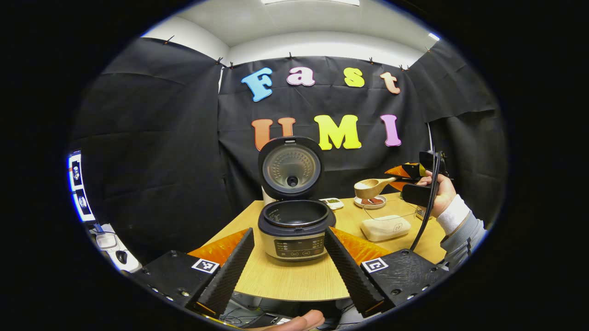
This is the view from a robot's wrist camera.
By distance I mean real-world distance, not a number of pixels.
Input: Now find how far point [343, 199] is from point [298, 142].
Output: Approx. 24.5 in.
Input: I want to know how far point [343, 199] is from the camera.
Output: Approx. 34.6 in.
Input: Does point [256, 261] appear deeper in the image than point [231, 89]? Write 1 for yes and 0 for no.
Output: 0
Input: How far does point [200, 241] lie from the point of view of this shot?
Output: Approx. 29.1 in.
Input: Need the farther of point [338, 86] and point [298, 142] from the camera.
Output: Point [338, 86].
Input: How far would I have to move to get from point [338, 86] to point [200, 241] in a straight line?
Output: Approx. 66.5 in.
Input: Guess how far point [327, 61] is from the lens.
Output: Approx. 37.0 in.
Input: Distance from point [231, 89] to point [256, 261]?
Output: Approx. 51.5 in.
